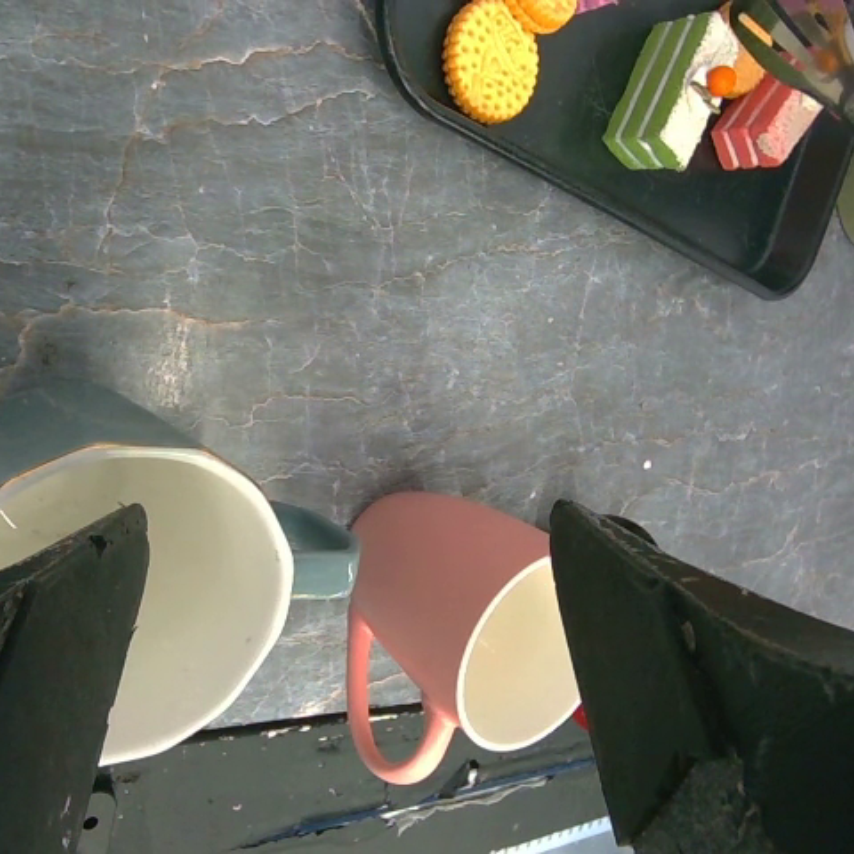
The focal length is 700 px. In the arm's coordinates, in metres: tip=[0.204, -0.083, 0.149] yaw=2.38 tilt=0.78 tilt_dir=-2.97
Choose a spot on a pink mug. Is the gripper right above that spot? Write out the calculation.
Pink mug: at (454, 591)
Spot straight below the gripper: (160, 399)
Gap right in the picture ≈ 0.080 m
Gap up in the picture ≈ -0.065 m
Picture right, in the arm's axes = (cos(yaw), sin(yaw)) = (cos(2.38), sin(2.38)) = (-0.724, 0.690)
Picture up, in the arm's axes = (-sin(yaw), cos(yaw)) = (-0.690, -0.724)
Move = gap right · picture right + gap up · picture up = 0.080 · (-0.724, 0.690) + (-0.065) · (-0.690, -0.724) = (-0.013, 0.102) m
New position = tip + move = (0.204, -0.083) + (-0.013, 0.102) = (0.191, 0.019) m
Distance to move = √((-0.013)² + 0.102²) = 0.103 m
Lined up (within 0.02 m)? 0.103 ≥ 0.02, so no
